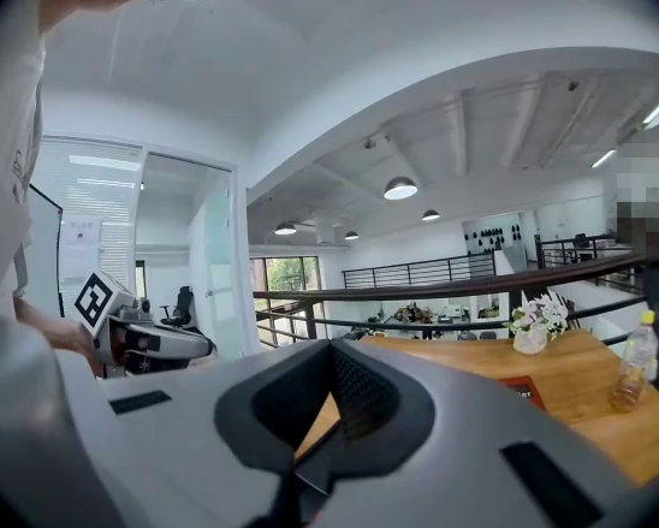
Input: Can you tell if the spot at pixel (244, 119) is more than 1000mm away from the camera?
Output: Yes
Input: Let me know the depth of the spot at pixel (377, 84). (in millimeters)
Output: 871mm
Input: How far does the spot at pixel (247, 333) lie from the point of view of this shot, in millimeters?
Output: 1714mm
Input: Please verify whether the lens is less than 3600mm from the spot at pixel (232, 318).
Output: Yes
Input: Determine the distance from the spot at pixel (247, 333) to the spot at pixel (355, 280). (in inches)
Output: 257.7in
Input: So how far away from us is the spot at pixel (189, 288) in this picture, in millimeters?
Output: 3664mm
